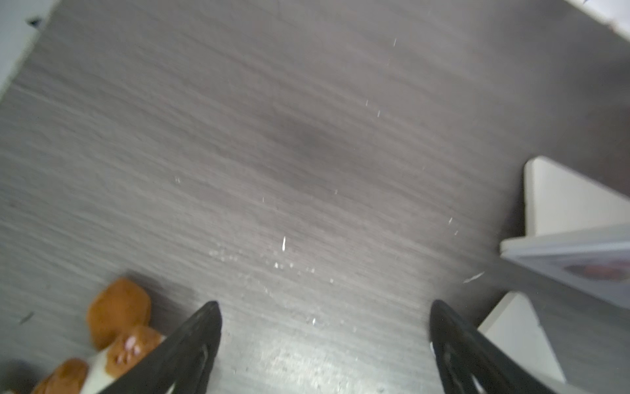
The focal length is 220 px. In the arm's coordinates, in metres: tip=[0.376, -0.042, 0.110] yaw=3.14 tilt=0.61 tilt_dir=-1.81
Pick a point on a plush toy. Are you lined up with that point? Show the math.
Plush toy: pixel (119, 312)
Spot straight below the gripper: (302, 266)
Error right in the image ≈ -0.129 m
Error up in the image ≈ -0.021 m
Image right, in the arm's axes = (cos(yaw), sin(yaw)) = (cos(3.14), sin(3.14)) = (-1.000, 0.002)
Image up, in the arm's axes = (-sin(yaw), cos(yaw)) = (-0.002, -1.000)
Move = error right × image right + error up × image up = -0.129 × (-1.000, 0.002) + (-0.021) × (-0.002, -1.000) = (0.129, 0.021) m
New position = tip + move = (0.376, -0.042) + (0.129, 0.021) = (0.505, -0.021) m
Distance to move = √(0.129² + 0.021²) = 0.131 m
Lined up (within 0.02 m)? 0.131 ≥ 0.02, so no
